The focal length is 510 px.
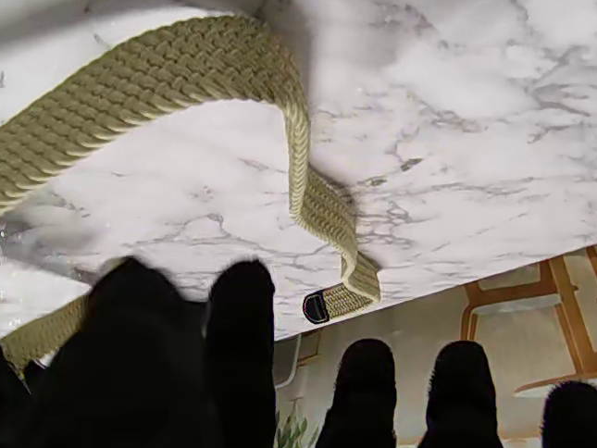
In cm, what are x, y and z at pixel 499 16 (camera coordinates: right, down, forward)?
(6.7, -6.8, 16.9)

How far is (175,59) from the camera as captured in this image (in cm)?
14.7

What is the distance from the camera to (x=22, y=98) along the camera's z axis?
0.20 metres

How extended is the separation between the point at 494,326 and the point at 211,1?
0.63 meters

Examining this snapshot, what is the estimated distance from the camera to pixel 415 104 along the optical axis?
0.707 feet

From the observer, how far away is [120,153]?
0.23 metres

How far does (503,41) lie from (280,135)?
0.10 m

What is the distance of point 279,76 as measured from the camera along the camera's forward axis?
167mm

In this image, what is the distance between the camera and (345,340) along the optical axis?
0.88 meters

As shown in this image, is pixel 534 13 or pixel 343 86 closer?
pixel 534 13

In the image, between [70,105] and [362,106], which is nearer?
[70,105]

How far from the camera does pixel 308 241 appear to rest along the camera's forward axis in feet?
1.21

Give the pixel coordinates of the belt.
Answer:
(125,93)

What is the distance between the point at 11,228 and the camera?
0.30 meters

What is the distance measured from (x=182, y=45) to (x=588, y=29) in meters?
0.14

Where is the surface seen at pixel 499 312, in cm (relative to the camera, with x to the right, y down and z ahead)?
(28.1, 12.3, 67.7)

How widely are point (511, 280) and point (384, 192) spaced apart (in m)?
0.46
